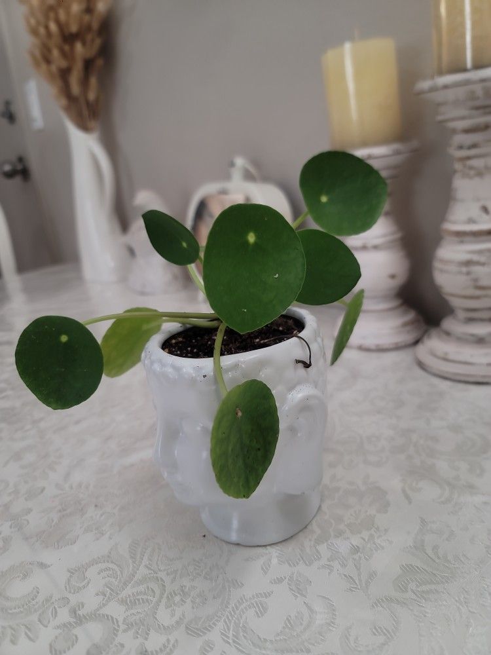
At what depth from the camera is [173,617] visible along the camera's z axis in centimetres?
31

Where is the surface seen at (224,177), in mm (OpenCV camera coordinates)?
(-45, -321, 1057)

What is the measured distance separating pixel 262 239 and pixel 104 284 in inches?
39.3

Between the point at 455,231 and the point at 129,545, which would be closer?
the point at 129,545

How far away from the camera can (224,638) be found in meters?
0.29

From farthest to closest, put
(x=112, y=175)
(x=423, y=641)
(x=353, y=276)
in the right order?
1. (x=112, y=175)
2. (x=353, y=276)
3. (x=423, y=641)

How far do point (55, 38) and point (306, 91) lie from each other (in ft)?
2.00

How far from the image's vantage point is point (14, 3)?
1.57m

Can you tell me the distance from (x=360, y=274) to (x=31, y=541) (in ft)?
1.07

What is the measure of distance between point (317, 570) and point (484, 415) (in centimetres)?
26

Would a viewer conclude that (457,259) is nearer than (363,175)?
No

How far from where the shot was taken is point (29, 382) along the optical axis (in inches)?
11.9

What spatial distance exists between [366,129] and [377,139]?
18mm

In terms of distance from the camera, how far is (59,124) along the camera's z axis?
61.9 inches

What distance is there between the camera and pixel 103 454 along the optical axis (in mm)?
509

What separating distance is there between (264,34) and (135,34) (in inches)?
17.5

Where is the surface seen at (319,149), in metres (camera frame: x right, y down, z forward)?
(0.12, -0.30, 0.83)

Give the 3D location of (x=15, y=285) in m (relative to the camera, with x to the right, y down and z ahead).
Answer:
(-0.61, -0.11, 1.31)

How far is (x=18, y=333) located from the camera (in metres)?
0.88

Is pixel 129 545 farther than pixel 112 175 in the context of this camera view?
No

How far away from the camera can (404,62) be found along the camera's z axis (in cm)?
67

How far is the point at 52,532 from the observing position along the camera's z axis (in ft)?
1.31

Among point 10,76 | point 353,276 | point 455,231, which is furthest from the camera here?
point 10,76
